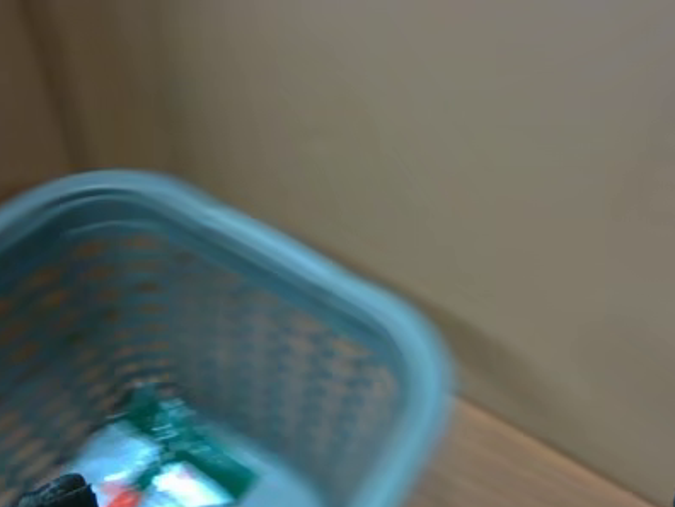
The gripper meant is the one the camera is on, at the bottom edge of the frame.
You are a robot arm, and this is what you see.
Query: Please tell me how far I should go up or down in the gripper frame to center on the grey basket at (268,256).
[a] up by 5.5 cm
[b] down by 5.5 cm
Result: [b]
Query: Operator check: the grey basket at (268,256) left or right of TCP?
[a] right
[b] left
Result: [b]
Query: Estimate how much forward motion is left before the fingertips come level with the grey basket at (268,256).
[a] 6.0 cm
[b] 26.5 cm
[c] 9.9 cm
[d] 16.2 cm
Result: [b]
